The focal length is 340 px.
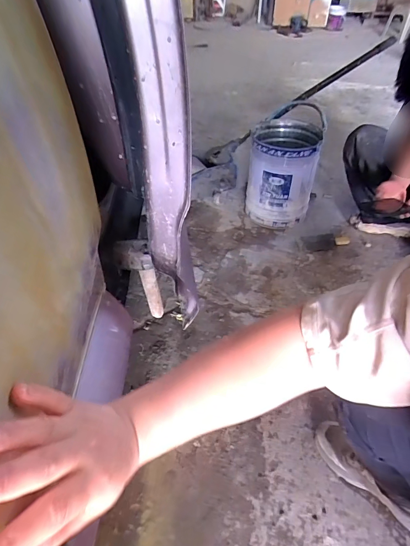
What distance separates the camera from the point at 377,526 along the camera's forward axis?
0.708 m

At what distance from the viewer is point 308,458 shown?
803 mm

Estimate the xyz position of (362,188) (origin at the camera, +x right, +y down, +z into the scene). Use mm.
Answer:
(594, -320, 1272)

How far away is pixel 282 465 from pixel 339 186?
4.336ft

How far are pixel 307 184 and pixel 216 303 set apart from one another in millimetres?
614

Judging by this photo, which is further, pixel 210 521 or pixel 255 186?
pixel 255 186

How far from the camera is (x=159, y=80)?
357 millimetres

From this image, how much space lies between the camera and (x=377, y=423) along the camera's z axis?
41.8 centimetres

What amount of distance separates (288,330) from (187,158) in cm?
24.0

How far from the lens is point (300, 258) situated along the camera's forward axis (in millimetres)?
1292

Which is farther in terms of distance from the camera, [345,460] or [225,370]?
[345,460]

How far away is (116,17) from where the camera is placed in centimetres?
32.8

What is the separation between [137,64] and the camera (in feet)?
1.134

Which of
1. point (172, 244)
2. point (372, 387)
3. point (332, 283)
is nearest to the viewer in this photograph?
point (372, 387)

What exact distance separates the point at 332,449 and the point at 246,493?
21.9cm

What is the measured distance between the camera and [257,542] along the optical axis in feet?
2.256

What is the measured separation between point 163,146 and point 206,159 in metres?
1.259

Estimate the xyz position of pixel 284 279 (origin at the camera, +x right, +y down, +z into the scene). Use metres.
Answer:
(0.286, 0.025, 1.216)

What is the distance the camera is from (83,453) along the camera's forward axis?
23.6cm

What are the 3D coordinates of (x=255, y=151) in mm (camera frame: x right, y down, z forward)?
(185, -445, 1231)

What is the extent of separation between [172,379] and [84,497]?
13.6 centimetres

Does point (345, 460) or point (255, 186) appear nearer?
point (345, 460)

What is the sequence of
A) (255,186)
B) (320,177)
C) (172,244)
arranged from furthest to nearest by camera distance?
1. (320,177)
2. (255,186)
3. (172,244)
